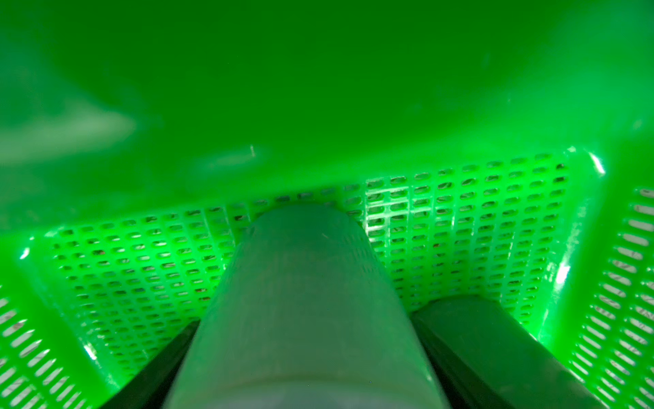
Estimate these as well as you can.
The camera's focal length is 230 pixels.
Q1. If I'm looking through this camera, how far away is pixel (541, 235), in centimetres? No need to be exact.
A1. 12 centimetres

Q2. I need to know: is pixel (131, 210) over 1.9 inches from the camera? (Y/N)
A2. Y

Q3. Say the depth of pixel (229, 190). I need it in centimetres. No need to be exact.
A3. 11 centimetres

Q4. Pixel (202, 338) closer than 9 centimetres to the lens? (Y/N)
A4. Y

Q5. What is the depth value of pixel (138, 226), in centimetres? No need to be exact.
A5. 12 centimetres

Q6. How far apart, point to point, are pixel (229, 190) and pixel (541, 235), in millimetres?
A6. 165 millimetres

